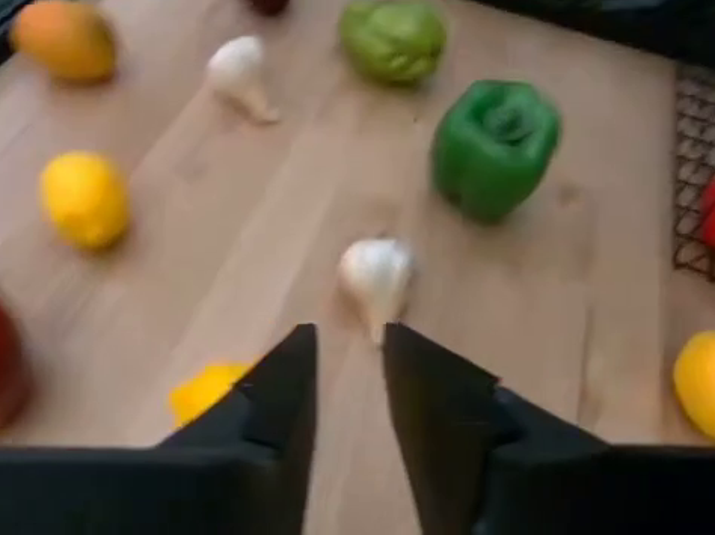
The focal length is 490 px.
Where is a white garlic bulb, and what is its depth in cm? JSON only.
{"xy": [376, 275], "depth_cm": 28.5}
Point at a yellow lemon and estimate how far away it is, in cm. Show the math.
Position in the image: (208, 388)
Edge pixels: (172, 412), (241, 363)
Apparent span = √((241 - 172)² + (412 - 363)²) = 85 px
True span ≈ 4.1 cm
Depth = focal length · true span / apparent span = 490 · 4.1 / 85 = 23.6 cm
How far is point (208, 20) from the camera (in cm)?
45.4
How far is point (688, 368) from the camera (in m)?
0.281
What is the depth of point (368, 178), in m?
0.370
